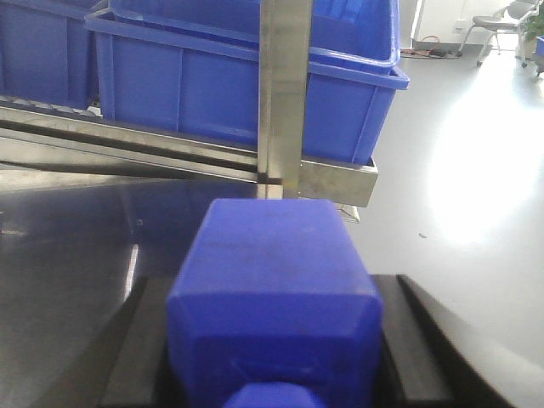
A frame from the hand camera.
viewer distance to pixel (129,23) (centimetres): 59.2
depth diff pixel (354,201) - pixel (368,327) (centimetres): 60.3
viewer distance to pixel (15,175) (centimetres): 60.6
